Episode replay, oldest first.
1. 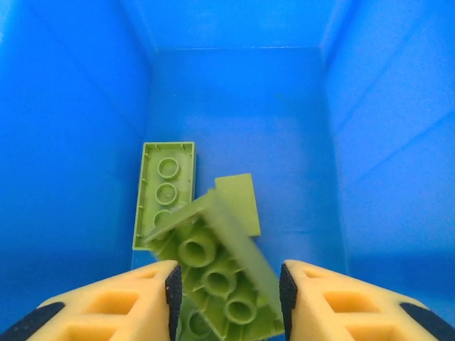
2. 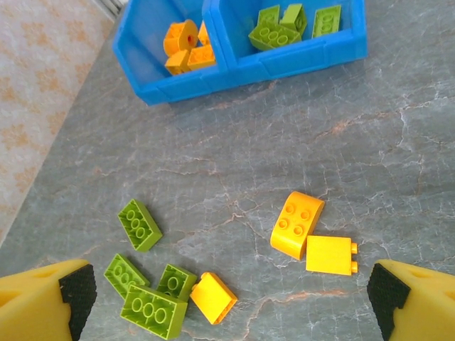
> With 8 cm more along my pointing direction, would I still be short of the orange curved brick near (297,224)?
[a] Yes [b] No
a
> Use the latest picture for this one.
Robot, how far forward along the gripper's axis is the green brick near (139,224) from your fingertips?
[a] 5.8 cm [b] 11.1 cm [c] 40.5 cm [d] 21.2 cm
d
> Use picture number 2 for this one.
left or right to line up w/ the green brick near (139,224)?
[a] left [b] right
a
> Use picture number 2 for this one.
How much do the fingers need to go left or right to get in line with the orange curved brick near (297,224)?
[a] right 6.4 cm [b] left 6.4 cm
a
